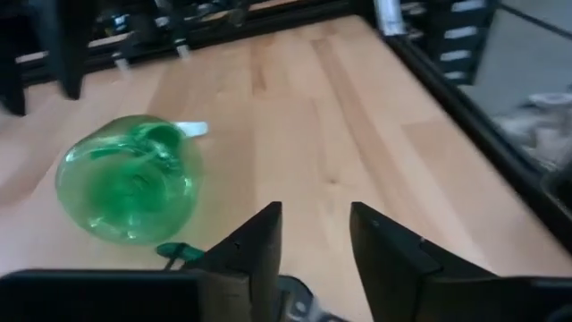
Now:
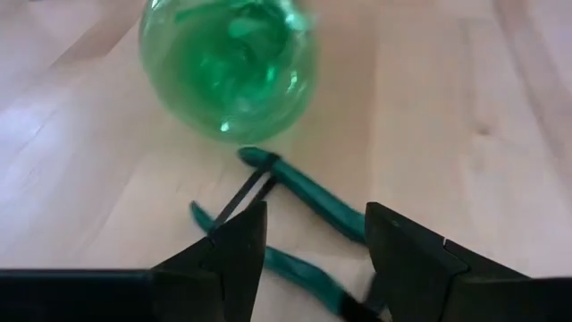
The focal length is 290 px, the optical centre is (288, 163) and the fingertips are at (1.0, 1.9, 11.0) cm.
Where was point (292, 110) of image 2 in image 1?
[185, 208]
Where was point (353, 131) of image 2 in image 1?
[242, 206]
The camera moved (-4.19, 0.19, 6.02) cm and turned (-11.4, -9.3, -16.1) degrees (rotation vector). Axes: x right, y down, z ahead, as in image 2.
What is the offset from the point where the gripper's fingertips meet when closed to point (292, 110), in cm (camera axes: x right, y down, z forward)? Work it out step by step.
Match in image 1: (185, 208)
Lens distortion: small
Without the rotation = (185, 208) rotated by (11.4, 9.3, 16.1) degrees = (235, 127)
Shift in x = 235 − 292 = -57 px
Pixels from centre = 235 − 288 = -53 px
Depth = (focal length × move right − pixels from centre × move ahead) / shift = (290 × (-4.19) − (-53) × 6.02) / (-57) = (-1215.1 − (-319.06)) / (-57) = -896.04 / (-57) = 15.7 cm
Right of the camera = (x − centre x) × depth / focal length = (292 − 288) × 15.7 / 290 = 0.2 cm
Down from the camera = (y − centre y) × depth / focal length = (110 − 163) × 15.7 / 290 = -2.9 cm
From the fingertips = (right, down, depth) − fingertips = (0.2, -2.9, 15.7) − (1.0, 1.9, 11.0) = (-0.8, -4.8, 4.7) cm
Between the fingers? no
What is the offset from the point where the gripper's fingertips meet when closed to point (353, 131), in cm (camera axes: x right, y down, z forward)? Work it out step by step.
Match in image 1: (242, 206)
Lens distortion: small
Without the rotation = (242, 206) rotated by (11.4, 9.3, 16.1) degrees = (287, 141)
Shift in x = 287 − 353 = -66 px
Pixels from centre = 287 − 288 = -1 px
Depth = (focal length × move right − pixels from centre × move ahead) / shift = (290 × (-4.19) − (-1) × 6.02) / (-66) = (-1215.1 − (-6.02)) / (-66) = -1209.08 / (-66) = 18.3 cm
Right of the camera = (x − centre x) × depth / focal length = (353 − 288) × 18.3 / 290 = 4.1 cm
Down from the camera = (y − centre y) × depth / focal length = (131 − 163) × 18.3 / 290 = -2.0 cm
From the fingertips = (right, down, depth) − fingertips = (4.1, -2.0, 18.3) − (1.0, 1.9, 11.0) = (3.1, -3.9, 7.3) cm
Between the fingers? no
